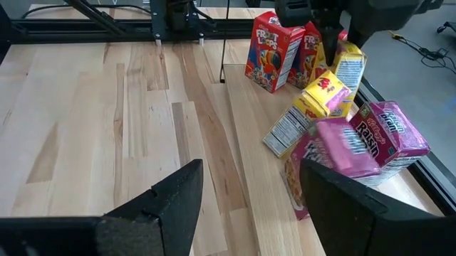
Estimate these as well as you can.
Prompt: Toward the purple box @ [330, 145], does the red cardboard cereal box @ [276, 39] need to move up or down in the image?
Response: down

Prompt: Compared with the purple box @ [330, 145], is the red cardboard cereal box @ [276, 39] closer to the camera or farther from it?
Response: farther

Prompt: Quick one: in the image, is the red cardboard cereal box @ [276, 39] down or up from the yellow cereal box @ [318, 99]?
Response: up

